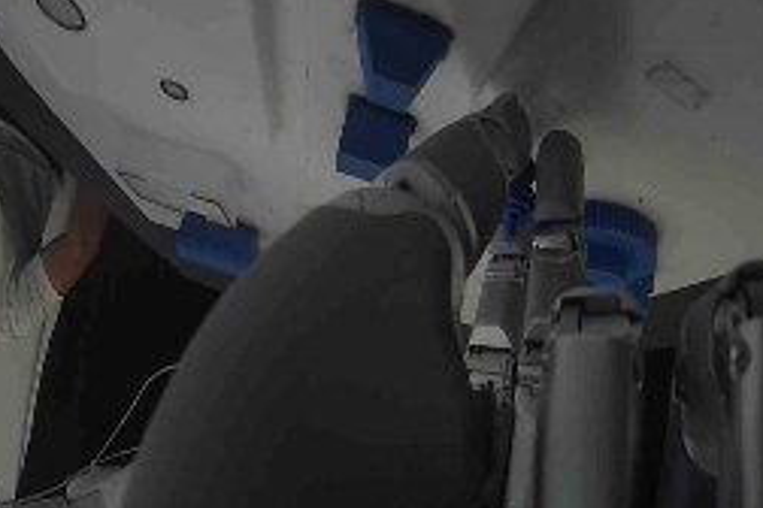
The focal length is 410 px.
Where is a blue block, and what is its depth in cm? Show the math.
Location: (401, 49)
Opposite edges: (368, 95), (409, 14)
Size in pixels = sqrt((409 - 368)^2 + (95 - 14)^2) = 91 px
Actual size: about 1.8 cm
Distance from the camera = focal length * actual size / size in pixels = 410 * 1.8 / 91 = 8.1 cm
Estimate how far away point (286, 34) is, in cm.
11.0
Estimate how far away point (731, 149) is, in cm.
10.2
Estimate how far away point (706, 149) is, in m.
0.11
